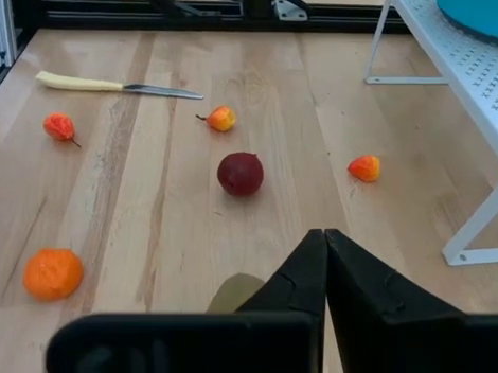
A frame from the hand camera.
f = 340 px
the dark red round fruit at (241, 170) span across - 4.6cm
